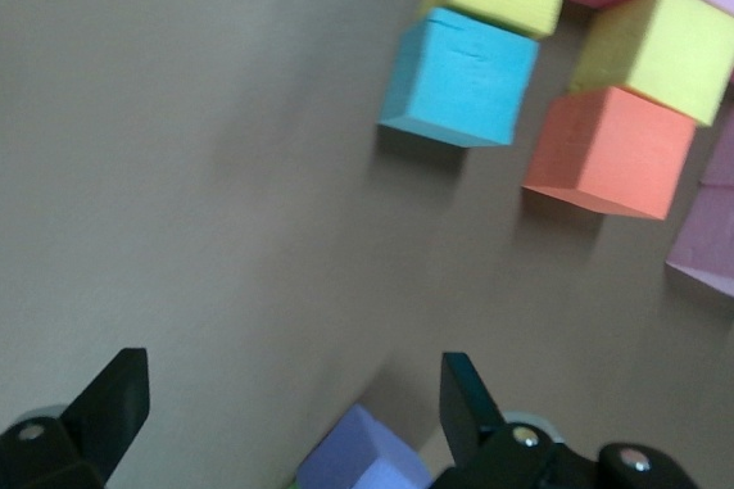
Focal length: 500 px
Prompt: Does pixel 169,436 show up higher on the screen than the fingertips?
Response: No.

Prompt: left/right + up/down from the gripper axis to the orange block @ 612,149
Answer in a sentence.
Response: The gripper should go 173mm right and 75mm up.

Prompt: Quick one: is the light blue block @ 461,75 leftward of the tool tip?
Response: no

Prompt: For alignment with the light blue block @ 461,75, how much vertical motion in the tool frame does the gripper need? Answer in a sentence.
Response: The light blue block @ 461,75 is 114mm up.

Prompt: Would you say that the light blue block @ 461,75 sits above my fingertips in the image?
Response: Yes.

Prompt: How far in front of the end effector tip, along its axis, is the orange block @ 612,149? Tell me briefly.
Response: Close to 124mm.

